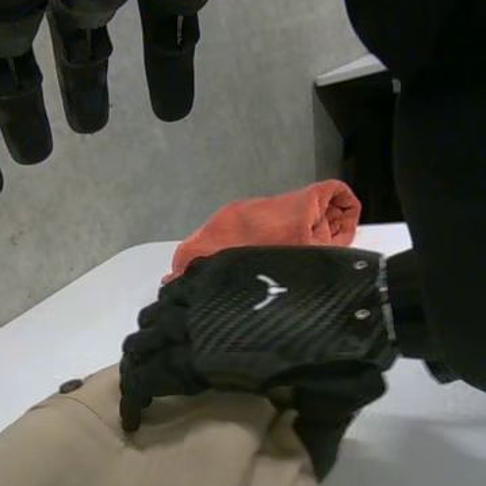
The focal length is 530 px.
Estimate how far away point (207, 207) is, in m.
1.21
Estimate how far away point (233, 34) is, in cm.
126.4
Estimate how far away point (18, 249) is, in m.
0.81
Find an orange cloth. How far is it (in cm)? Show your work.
Position in the image: (271, 221)
Edge pixels: (179, 245), (360, 208)
Size in pixels = sqrt((360 - 179)**2 + (245 - 208)**2) = 185 px
Physical size ~ 23.1 cm
Distance = focal length * physical size / size in pixels = 530 * 23.1 / 185 = 66.2 cm
